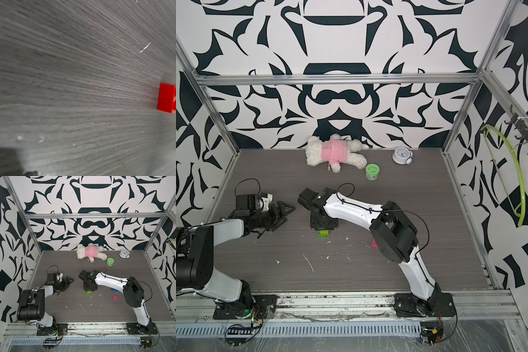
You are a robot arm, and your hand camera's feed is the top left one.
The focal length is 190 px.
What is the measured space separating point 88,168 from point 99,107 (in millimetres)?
44

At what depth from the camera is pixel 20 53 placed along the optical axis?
0.094 metres

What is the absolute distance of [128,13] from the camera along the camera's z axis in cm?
15.3

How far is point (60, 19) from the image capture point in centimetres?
10.7

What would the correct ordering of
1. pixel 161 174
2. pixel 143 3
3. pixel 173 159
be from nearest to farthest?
pixel 143 3 < pixel 161 174 < pixel 173 159

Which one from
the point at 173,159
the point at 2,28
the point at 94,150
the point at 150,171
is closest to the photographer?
the point at 2,28

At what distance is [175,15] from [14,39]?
0.214m

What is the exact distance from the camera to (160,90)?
22.1 centimetres

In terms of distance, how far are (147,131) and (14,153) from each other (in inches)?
6.09

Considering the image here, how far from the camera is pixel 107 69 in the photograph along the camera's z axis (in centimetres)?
14.3

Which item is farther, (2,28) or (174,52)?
(174,52)

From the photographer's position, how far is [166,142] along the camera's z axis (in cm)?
26.6

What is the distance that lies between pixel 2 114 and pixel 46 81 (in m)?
0.027

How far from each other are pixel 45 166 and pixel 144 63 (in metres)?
0.128

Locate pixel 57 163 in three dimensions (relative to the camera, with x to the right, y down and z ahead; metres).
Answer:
(-0.018, 0.044, 0.122)

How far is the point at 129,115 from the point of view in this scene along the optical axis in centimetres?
17.8

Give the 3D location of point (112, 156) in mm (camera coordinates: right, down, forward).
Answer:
(23, 56, 166)

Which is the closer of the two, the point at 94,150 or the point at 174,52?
the point at 94,150

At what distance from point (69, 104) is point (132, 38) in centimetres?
8.3

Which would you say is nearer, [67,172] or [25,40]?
[25,40]

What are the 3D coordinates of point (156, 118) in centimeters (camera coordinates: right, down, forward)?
(8.7, 3.6, 22.8)

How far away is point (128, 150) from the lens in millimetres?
185

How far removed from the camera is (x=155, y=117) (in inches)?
8.87
